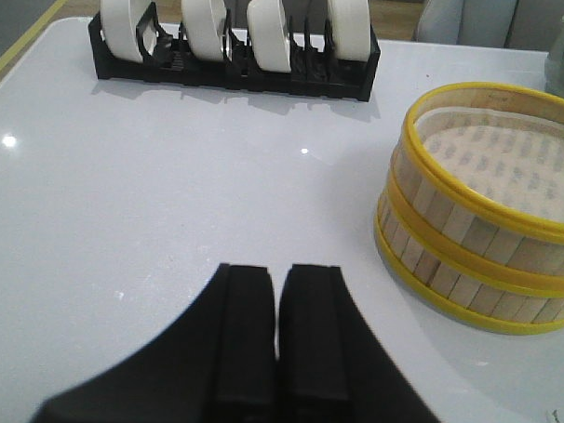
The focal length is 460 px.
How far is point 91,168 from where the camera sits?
51.8cm

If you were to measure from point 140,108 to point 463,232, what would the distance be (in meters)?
0.447

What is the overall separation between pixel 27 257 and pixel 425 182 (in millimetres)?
361

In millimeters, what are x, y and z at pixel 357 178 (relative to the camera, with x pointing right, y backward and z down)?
(92, -552, -41)

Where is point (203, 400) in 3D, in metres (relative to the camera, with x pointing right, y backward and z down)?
(-0.011, -0.067, 0.027)

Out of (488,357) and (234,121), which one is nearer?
(488,357)

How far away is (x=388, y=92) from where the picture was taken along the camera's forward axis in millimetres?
708

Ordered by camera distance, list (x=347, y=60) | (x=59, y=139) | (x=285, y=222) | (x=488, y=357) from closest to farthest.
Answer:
(x=488, y=357), (x=285, y=222), (x=59, y=139), (x=347, y=60)

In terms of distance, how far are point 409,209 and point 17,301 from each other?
0.346 m

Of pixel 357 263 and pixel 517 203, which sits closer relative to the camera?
pixel 517 203

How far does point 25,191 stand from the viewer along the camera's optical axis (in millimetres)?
483

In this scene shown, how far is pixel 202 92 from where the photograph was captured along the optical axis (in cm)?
66.1

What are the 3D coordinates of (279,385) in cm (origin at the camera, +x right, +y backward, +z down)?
(0.0, -8.5, 3.2)

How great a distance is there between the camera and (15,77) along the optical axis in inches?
25.19

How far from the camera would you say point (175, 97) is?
2.111 feet

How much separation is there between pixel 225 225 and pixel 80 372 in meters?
0.188

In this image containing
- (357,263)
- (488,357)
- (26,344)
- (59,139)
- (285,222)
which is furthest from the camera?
(59,139)

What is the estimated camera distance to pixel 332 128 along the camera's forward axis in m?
0.623

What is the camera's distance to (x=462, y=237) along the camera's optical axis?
1.209ft

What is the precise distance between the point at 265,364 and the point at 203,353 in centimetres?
1.1

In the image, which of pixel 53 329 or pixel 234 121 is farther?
pixel 234 121

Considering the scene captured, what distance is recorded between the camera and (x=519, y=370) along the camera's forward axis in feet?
1.275

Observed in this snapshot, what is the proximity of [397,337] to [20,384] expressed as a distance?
0.979 ft
